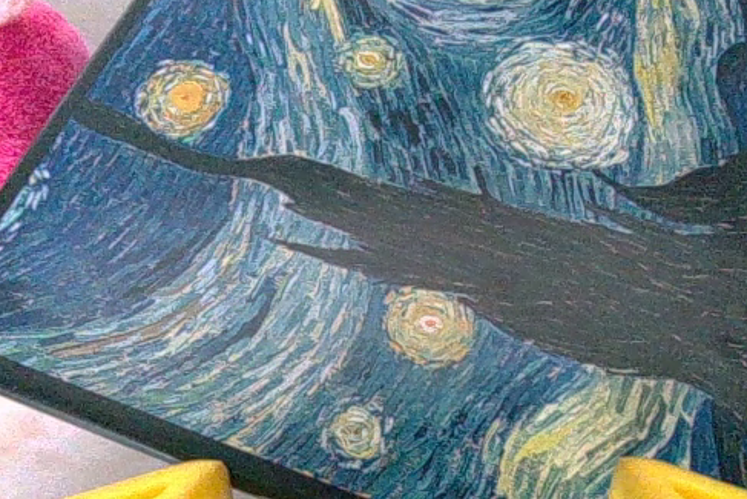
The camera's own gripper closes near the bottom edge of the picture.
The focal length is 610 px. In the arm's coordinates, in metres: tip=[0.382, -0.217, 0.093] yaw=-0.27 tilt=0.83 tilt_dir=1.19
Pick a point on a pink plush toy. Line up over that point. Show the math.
Pink plush toy: at (9, 54)
Spot straight below the gripper: (418, 494)
Error right in the image ≈ -0.096 m
Error up in the image ≈ 0.099 m
Image right, in the arm's axes = (cos(yaw), sin(yaw)) = (cos(-0.27), sin(-0.27)) = (0.964, -0.267)
Image up, in the arm's axes = (-sin(yaw), cos(yaw)) = (0.267, 0.964)
Move = error right · image right + error up · image up = -0.096 · (0.964, -0.267) + 0.099 · (0.267, 0.964) = (-0.066, 0.121) m
Goal = tip + move = (0.382, -0.217) + (-0.066, 0.121) = (0.316, -0.096) m
Distance to move = √((-0.066)² + 0.121²) = 0.138 m
Already lined up (within 0.02 m)? 0.138 ≥ 0.02, so no
